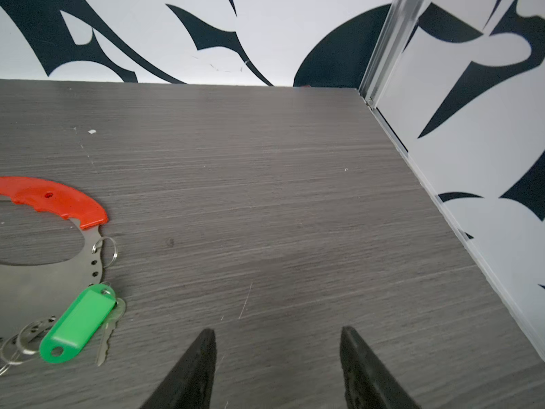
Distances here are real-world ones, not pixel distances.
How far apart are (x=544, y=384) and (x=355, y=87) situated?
463 millimetres

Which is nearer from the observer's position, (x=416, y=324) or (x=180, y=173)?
(x=416, y=324)

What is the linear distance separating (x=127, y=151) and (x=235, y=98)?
170 millimetres

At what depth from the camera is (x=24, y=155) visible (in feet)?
0.817

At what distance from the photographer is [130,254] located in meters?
0.200

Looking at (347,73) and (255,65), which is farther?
(347,73)

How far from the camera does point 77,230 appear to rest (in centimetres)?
20.8

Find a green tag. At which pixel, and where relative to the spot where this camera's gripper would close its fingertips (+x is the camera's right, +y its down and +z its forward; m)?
[79,323], offset (-0.131, 0.024, 0.063)

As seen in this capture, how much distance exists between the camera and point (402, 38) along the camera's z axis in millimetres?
378

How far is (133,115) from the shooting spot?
0.306 m

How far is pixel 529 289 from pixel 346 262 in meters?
0.220

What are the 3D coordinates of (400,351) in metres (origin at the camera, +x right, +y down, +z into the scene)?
(0.102, 0.110, 0.177)

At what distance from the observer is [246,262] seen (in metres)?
0.206

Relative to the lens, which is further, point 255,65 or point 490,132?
point 255,65

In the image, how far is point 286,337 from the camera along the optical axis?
174mm

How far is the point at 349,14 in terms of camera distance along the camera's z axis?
0.368 m

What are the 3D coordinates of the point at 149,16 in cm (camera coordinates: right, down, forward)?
(-17.1, -24.6, 32.7)

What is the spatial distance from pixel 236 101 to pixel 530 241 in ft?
1.311
